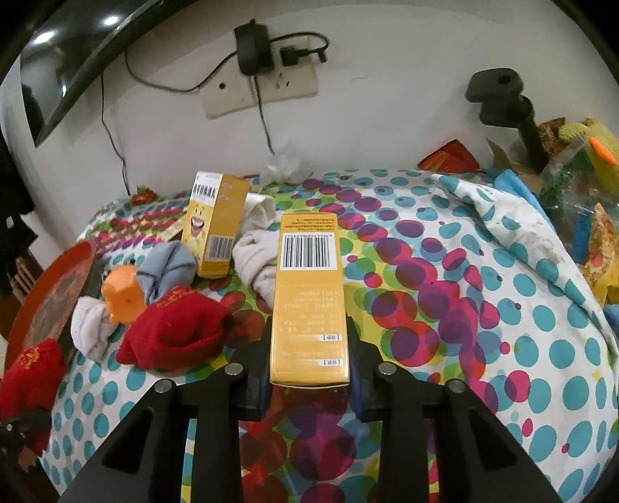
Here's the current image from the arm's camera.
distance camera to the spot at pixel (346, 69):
8.7in.
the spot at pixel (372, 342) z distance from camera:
5.5in.
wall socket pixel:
(263, 89)
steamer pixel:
Not in frame.
